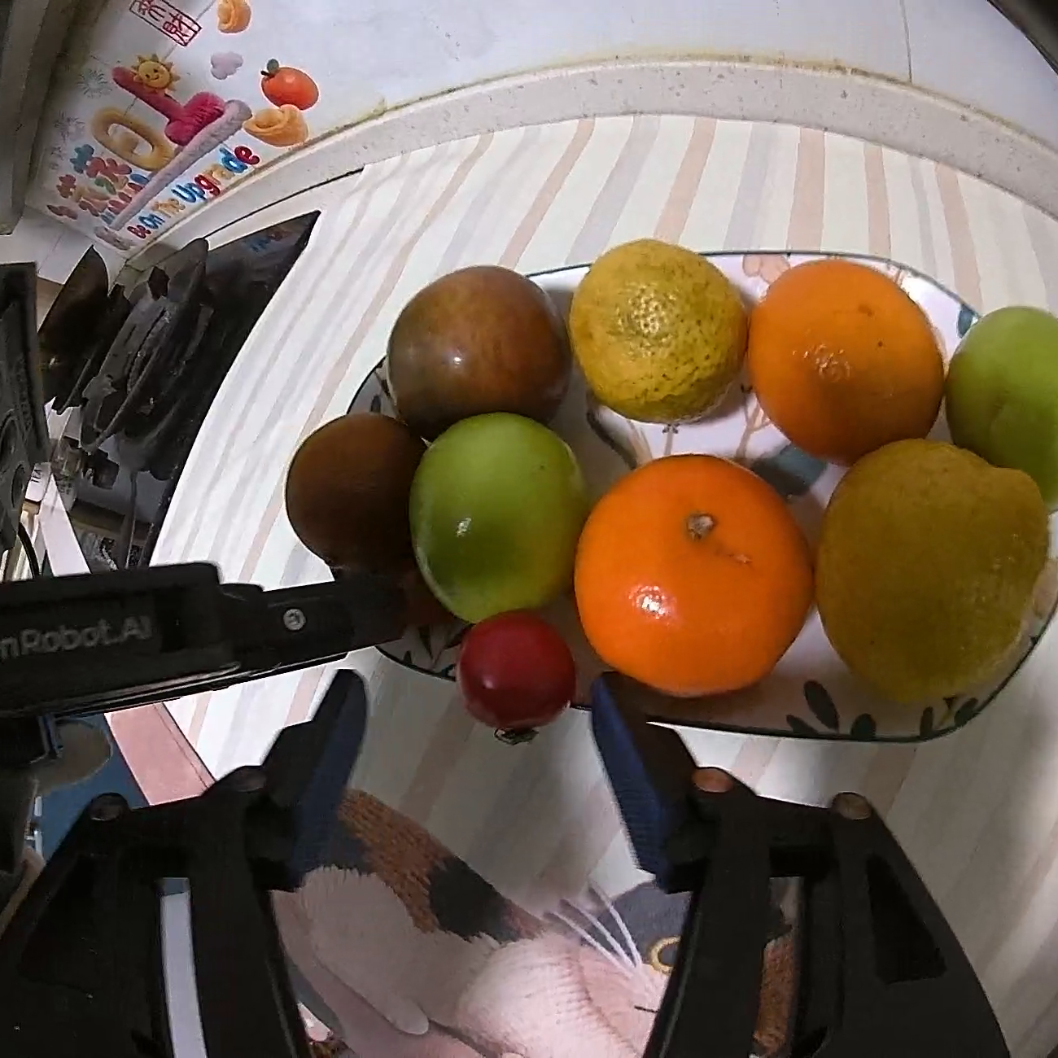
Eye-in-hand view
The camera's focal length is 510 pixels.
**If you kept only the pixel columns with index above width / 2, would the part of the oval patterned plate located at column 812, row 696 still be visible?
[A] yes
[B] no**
A

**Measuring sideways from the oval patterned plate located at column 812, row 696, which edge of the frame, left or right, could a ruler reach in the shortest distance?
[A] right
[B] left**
A

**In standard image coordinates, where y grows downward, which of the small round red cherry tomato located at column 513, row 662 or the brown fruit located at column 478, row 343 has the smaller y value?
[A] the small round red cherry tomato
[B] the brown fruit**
B

